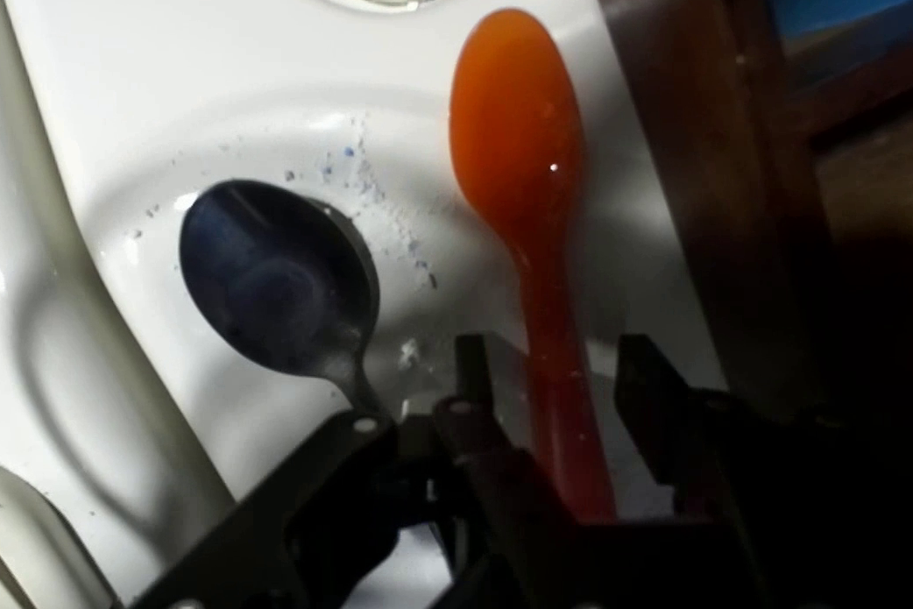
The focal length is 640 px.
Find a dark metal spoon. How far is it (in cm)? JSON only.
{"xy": [273, 252], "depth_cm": 14.3}
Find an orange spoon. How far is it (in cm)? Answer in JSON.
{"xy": [515, 110], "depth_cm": 15.1}
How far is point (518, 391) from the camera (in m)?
0.17
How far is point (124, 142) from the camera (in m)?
0.16
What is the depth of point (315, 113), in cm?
15.6
